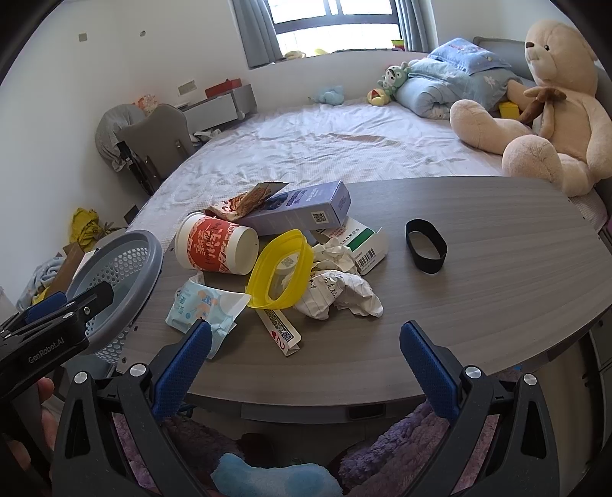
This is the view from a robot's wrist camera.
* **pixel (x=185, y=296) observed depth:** 21.0 cm
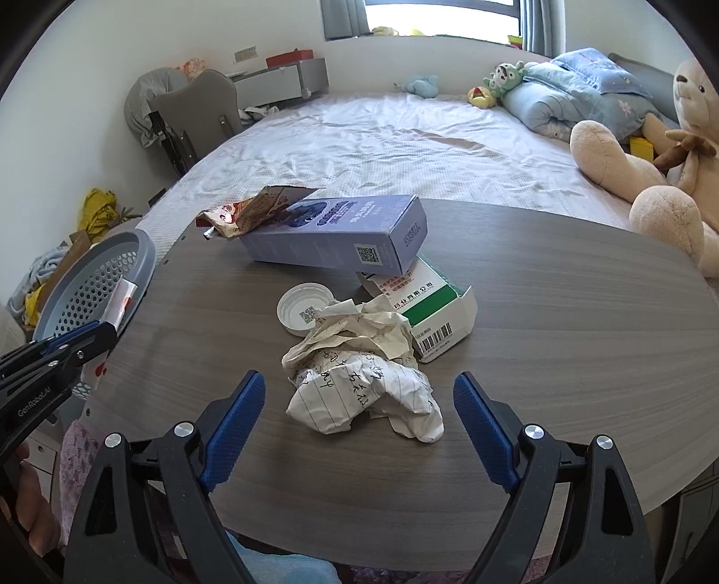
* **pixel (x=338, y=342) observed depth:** 13.3 cm
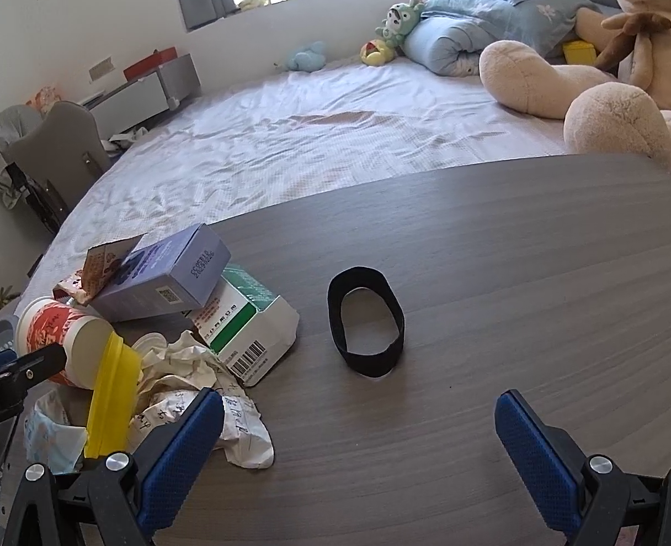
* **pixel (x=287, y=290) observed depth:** 23.4 cm
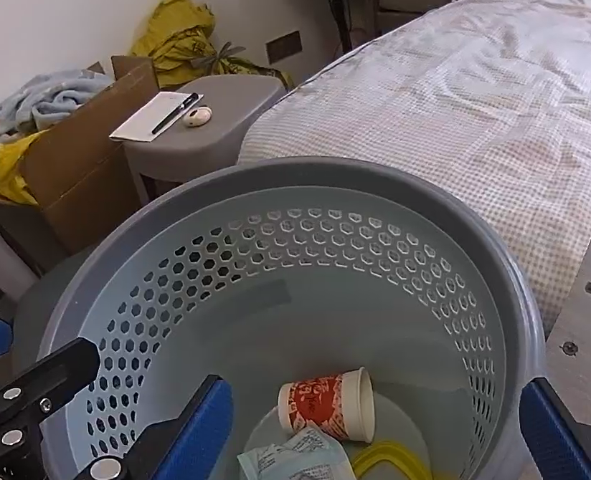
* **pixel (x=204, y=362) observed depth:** 34.7 cm
